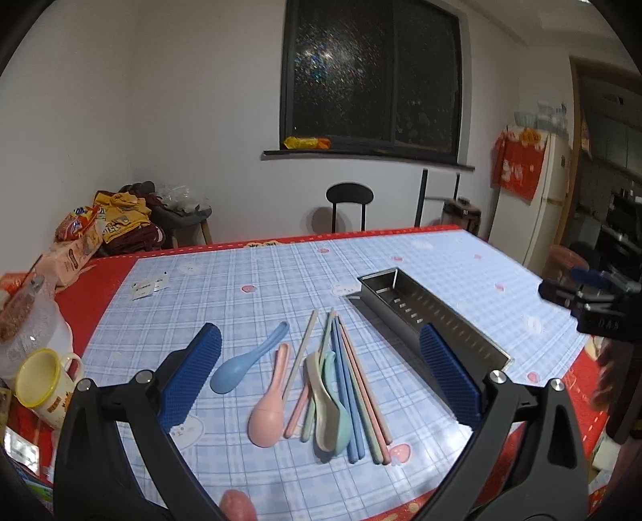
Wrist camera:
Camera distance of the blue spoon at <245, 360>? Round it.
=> Approx. 29 cm.
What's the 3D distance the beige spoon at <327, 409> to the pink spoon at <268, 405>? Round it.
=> Approx. 7 cm.
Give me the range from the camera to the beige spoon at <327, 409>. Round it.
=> Approx. 24 cm.
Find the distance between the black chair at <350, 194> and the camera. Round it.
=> Approx. 125 cm.
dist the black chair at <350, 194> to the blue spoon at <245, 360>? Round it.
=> Approx. 109 cm.
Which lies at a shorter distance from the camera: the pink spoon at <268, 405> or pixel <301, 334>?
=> The pink spoon at <268, 405>.
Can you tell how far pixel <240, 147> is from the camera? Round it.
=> Approx. 115 cm.
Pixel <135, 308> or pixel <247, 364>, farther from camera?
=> Pixel <135, 308>.
